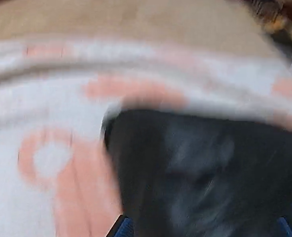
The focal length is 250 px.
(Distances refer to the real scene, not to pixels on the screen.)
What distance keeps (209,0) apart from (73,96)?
39.46 inches

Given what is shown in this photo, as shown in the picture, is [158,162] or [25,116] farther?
[25,116]

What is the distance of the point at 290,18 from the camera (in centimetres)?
138.1

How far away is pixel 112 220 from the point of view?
0.238m

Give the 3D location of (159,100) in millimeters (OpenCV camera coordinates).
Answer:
(21, -29, 404)

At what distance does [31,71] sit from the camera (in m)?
0.394

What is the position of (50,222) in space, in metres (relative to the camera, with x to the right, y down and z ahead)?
(-0.103, 0.099, 0.223)

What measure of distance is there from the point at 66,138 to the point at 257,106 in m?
0.358

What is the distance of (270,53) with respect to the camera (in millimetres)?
743

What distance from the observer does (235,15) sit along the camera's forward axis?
39.63 inches

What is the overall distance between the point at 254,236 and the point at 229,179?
5.4 cm

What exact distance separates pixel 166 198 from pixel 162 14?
2.303 feet

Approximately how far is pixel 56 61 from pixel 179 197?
0.337 metres

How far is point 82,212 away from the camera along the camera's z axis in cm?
23.9

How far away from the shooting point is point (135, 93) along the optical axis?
16.04 inches

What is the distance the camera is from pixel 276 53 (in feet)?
2.513

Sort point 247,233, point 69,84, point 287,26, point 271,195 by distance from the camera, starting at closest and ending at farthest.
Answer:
point 247,233 → point 271,195 → point 69,84 → point 287,26

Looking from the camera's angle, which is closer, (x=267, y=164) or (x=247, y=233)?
(x=247, y=233)

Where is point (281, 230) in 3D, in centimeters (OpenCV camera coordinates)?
(5.9, 4.9, 8.8)

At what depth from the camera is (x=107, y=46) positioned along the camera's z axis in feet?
1.560

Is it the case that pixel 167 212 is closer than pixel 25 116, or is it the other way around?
pixel 167 212

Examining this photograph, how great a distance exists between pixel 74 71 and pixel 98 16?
0.307 metres

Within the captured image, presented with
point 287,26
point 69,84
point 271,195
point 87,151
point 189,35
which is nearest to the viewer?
point 271,195
